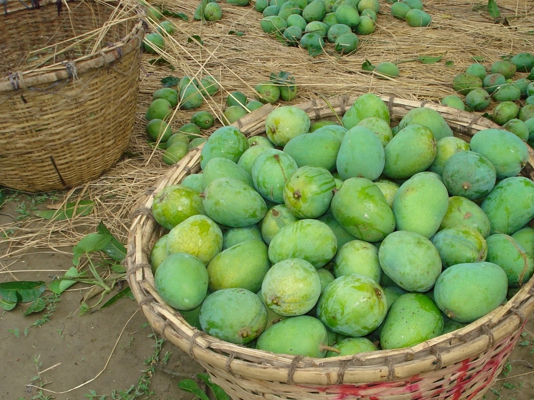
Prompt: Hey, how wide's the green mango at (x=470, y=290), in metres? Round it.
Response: 0.08 m

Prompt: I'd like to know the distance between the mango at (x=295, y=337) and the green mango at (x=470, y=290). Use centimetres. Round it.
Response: 24 cm

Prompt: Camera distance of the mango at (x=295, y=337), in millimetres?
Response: 842 mm

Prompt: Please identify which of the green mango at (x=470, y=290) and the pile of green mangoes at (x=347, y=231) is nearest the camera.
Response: The green mango

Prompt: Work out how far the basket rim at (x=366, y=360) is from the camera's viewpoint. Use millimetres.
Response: 776 mm

